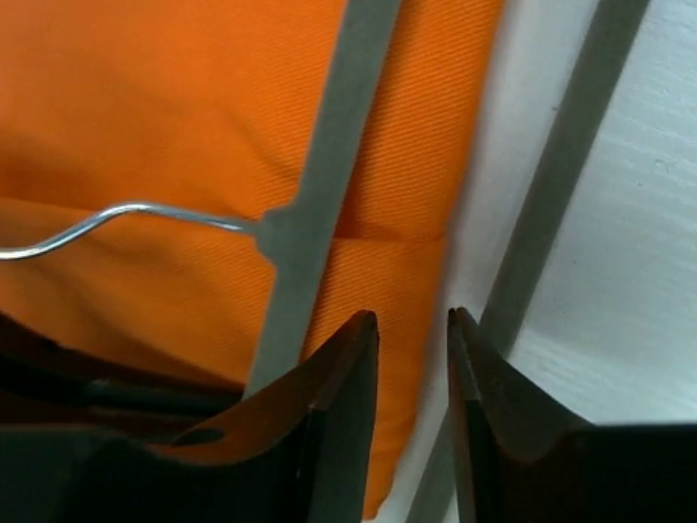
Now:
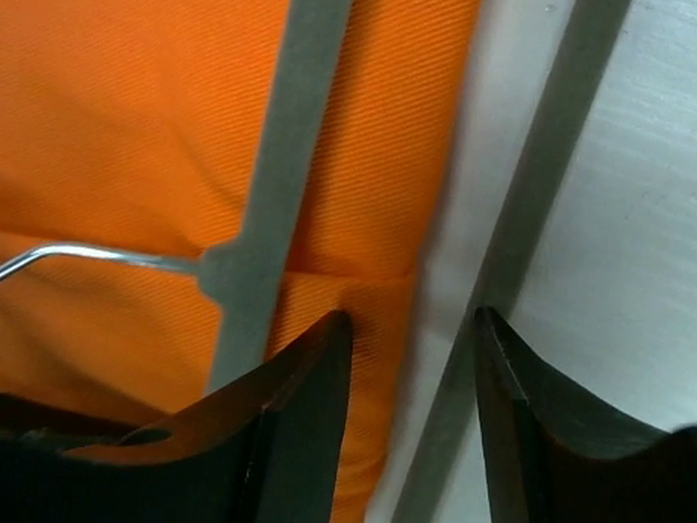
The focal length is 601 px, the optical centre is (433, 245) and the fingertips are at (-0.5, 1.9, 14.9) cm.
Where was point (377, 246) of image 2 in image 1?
[414, 213]
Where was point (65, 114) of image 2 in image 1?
[120, 100]
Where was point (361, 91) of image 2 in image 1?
[404, 68]
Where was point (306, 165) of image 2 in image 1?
[359, 134]
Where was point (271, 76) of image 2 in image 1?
[326, 55]
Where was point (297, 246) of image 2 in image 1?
[346, 212]
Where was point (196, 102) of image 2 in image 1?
[246, 82]
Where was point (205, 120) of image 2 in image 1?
[255, 98]
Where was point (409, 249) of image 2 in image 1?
[441, 217]
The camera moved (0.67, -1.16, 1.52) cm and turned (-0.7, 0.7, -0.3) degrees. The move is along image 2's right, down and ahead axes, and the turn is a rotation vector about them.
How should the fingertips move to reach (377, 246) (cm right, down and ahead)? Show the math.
Same point in image 1: (414, 213)
Lens distortion: small
With the camera's turn undone = (414, 213) rotated by (0.7, -0.7, 0.3) degrees = (407, 205)
Disparity in y = 205 - 246 = -41 px
Pixels from centre = 205 - 245 = -40 px
Depth = (focal length * move down - pixels from centre * move ahead) / disparity = (601 * (-1.16) - (-40) * 1.52) / (-41) = (-697.16 - (-60.8)) / (-41) = -636.36 / (-41) = 15.5 cm
Right of the camera = (x - centre x) * depth / focal length = (377 - 433) * 15.5 / 601 = -1.4 cm
Down from the camera = (y - centre y) * depth / focal length = (246 - 245) * 15.5 / 601 = 0.0 cm
From the fingertips = (right, down, depth) - fingertips = (-1.4, 0.0, 15.5) - (-0.5, 1.9, 14.9) = (-0.9, -1.9, 0.6) cm
Would the fingertips close on that exact spot? no
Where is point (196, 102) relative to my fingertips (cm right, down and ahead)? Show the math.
Same point in image 1: (246, 82)
Lens distortion: small
With the camera's turn undone = (246, 82) rotated by (0.7, -0.7, 0.3) degrees = (238, 72)
Disparity in x = 238 - 196 = 42 px
Pixels from centre = 238 - 433 = -195 px
Depth = (focal length * move right - pixels from centre * move ahead) / disparity = (601 * 0.67 - (-195) * 1.52) / 42 = (402.67 - (-296.4)) / 42 = 699.07 / 42 = 16.6 cm
Right of the camera = (x - centre x) * depth / focal length = (196 - 433) * 16.6 / 601 = -6.5 cm
Down from the camera = (y - centre y) * depth / focal length = (102 - 245) * 16.6 / 601 = -3.9 cm
From the fingertips = (right, down, depth) - fingertips = (-6.5, -3.9, 16.6) - (-0.5, 1.9, 14.9) = (-6.0, -5.8, 1.7) cm
Would the fingertips close on that exact spot? no
